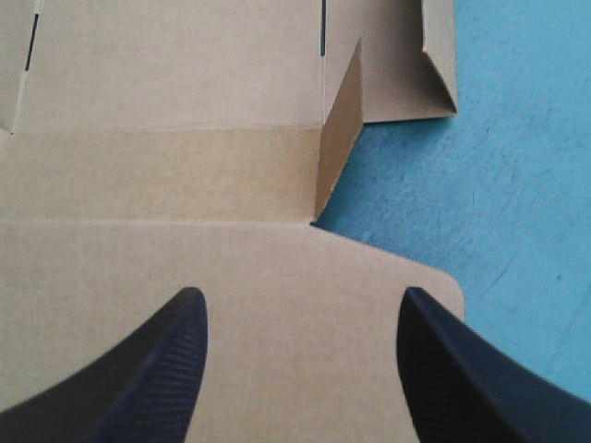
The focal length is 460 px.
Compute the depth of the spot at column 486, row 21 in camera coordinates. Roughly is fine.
37 centimetres
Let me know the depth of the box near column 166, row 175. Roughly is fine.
36 centimetres
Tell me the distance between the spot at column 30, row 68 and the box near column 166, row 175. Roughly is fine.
18 centimetres
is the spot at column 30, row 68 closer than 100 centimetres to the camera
Yes
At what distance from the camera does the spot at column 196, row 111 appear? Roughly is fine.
38 centimetres
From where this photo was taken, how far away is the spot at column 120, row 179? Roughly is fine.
37 centimetres
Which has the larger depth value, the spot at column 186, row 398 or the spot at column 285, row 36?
The spot at column 285, row 36
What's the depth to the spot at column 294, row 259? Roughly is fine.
32 centimetres
